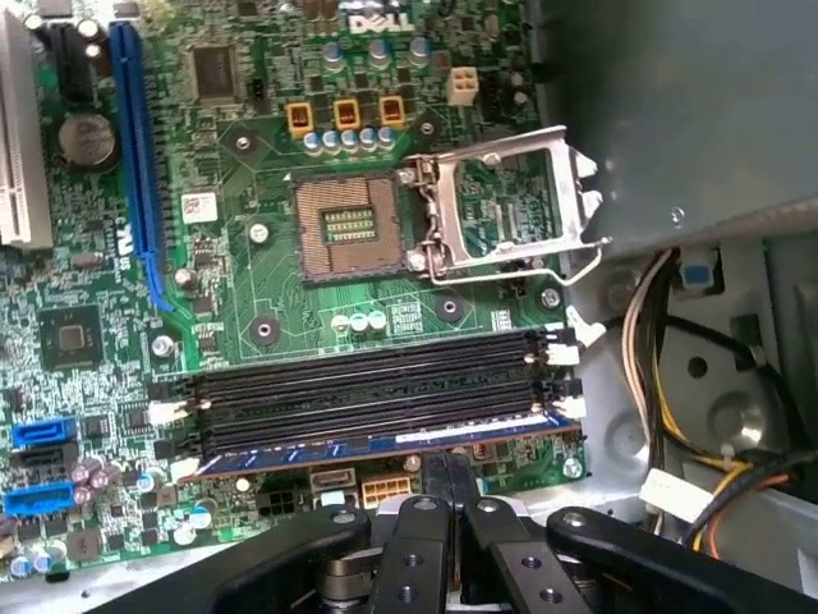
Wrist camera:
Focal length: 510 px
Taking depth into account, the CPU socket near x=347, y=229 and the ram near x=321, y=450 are 0.086 m apart.
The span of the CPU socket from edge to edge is 0.039 m.
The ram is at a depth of 0.184 m.
